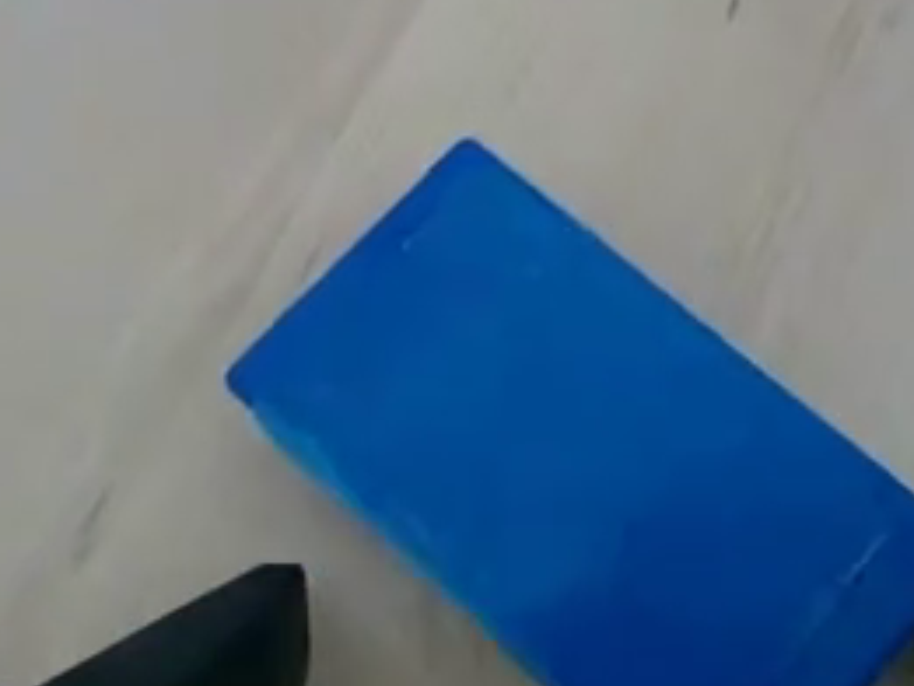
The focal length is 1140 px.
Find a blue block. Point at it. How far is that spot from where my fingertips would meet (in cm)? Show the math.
Where the fingertips would meet: at (613, 619), depth ~ 11.0 cm
Blue block: at (695, 561), depth ~ 9.5 cm
Forward = object depth - fingertip depth = 9.5 - 11.0 = -1.5 cm
Right of the fingertips ~ 0.6 cm
Down from the fingertips ~ -0.7 cm
Total distance = sqrt(forward**2 + right**2 + down**2) = sqrt((-1.5)**2 + 0.6**2 + (-0.7)**2) = 1.8 cm
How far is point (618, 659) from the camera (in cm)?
9.3
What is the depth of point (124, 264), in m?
0.124
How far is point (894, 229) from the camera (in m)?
0.120
